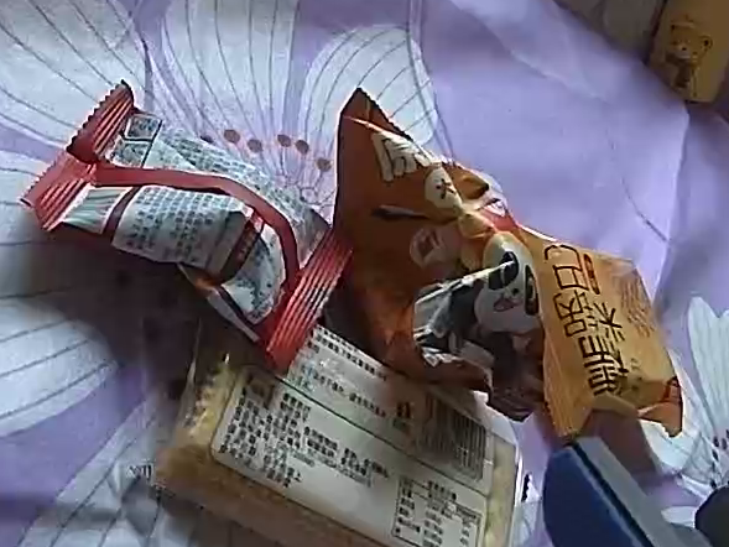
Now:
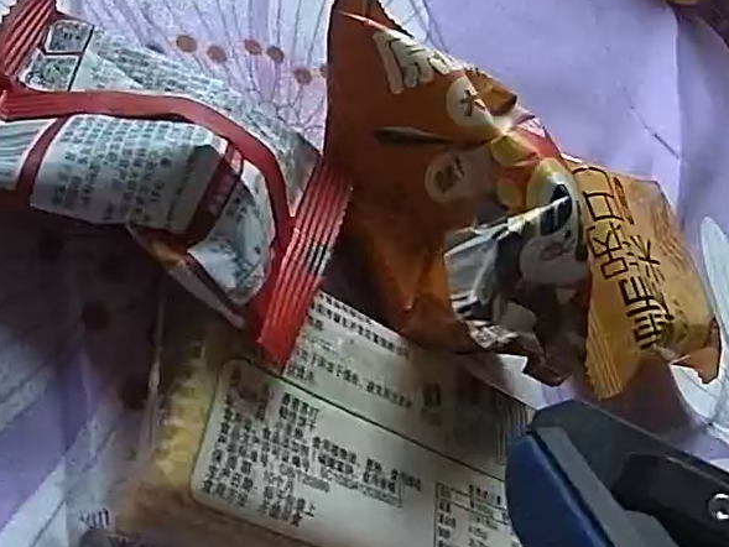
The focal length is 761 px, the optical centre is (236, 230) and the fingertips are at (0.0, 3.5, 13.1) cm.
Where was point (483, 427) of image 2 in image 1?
[446, 440]
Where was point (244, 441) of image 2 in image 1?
[252, 422]
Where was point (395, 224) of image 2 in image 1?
[385, 280]
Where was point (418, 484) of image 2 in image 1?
[385, 473]
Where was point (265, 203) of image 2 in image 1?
[278, 255]
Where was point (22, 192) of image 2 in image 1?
[107, 236]
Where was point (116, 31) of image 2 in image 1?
[178, 124]
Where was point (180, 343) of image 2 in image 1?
[211, 352]
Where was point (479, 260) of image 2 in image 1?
[438, 304]
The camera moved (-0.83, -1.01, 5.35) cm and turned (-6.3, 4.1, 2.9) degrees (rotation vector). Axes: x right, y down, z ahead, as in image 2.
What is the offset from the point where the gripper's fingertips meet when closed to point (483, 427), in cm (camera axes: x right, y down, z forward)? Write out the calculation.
Match in image 1: (446, 440)
Lens distortion: large, but it has little effect on this depth
With the camera's turn undone = (446, 440) rotated by (6.3, -4.1, -2.9) degrees = (392, 340)
Shift in x = 392 - 483 = -91 px
Pixels from centre = 392 - 236 = 156 px
Depth = (focal length * move right - pixels from centre * move ahead) / shift = (761 * (-0.83) - 156 * 5.35) / (-91) = (-631.63 - 834.6) / (-91) = -1466.23 / (-91) = 16.1 cm
Right of the camera ~ 5.6 cm
Down from the camera ~ 4.5 cm
From the fingertips = (right, down, depth) - fingertips = (5.6, 4.5, 16.1) - (0.0, 3.5, 13.1) = (5.6, 1.0, 3.0) cm
Would the fingertips close on that exact spot? no
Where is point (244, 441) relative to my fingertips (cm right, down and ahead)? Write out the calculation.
Match in image 1: (252, 422)
Lens distortion: small
With the camera's turn undone = (252, 422) rotated by (6.3, -4.1, -2.9) degrees = (205, 335)
Shift in y = 335 - 441 = -106 px
Pixels from centre = 335 - 230 = 105 px
Depth = (focal length * move down - pixels from centre * move ahead) / shift = (761 * (-1.01) - 105 * 5.35) / (-106) = (-768.61 - 561.75) / (-106) = -1330.36 / (-106) = 12.6 cm
Right of the camera = (x - centre x) * depth / focal length = (244 - 236) * 12.6 / 761 = 0.1 cm
Down from the camera = (y - centre y) * depth / focal length = (441 - 230) * 12.6 / 761 = 3.5 cm
From the fingertips = (right, down, depth) - fingertips = (0.1, 3.5, 12.6) - (0.0, 3.5, 13.1) = (0.1, 0.0, -0.5) cm
Would the fingertips close on that exact spot? yes
